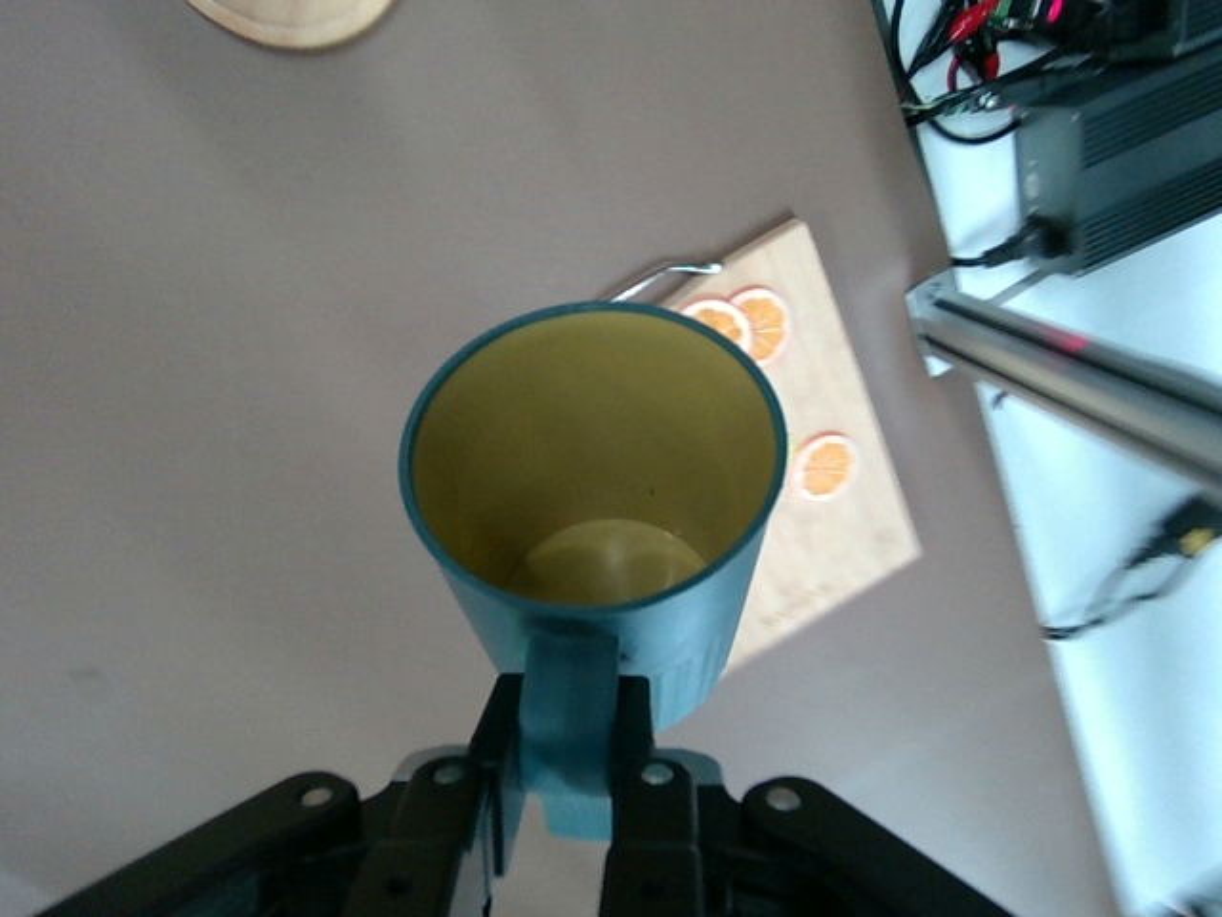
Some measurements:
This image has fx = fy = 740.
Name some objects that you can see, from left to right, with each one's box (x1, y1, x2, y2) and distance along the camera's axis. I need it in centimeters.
- wooden cutting board: [663, 220, 920, 667], 63.1 cm
- orange slice: [680, 298, 752, 353], 49.8 cm
- orange slice: [729, 287, 792, 367], 51.4 cm
- orange slice: [792, 434, 859, 501], 58.5 cm
- black power supply: [1001, 44, 1222, 275], 49.5 cm

